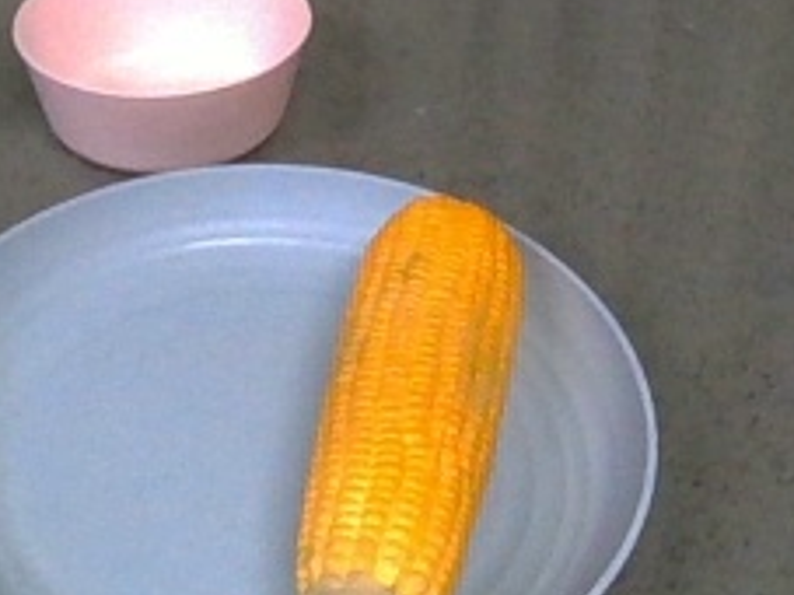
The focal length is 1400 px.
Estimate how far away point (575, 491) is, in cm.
39.0
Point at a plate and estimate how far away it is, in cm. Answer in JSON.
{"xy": [92, 414], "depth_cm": 43.0}
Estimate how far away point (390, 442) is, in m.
0.361
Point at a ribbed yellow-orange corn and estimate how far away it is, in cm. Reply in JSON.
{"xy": [435, 313], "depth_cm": 39.9}
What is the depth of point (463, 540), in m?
0.351
